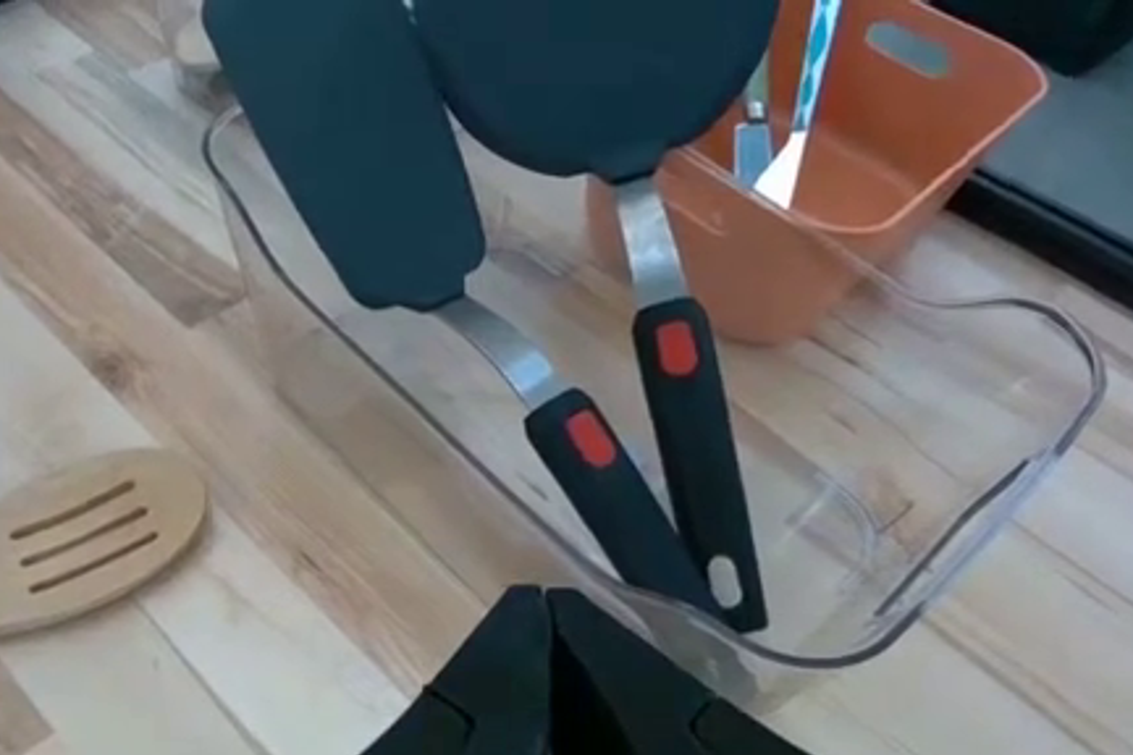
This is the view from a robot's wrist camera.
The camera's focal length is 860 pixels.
1. What distance is the black handle near x=670, y=326 from the camera at, in inches?
11.7
2. How much length does the black handle near x=670, y=326 have, in inches?
4.5
3. Grasp planning: width of the black handle near x=670, y=326, in inches?
0.9
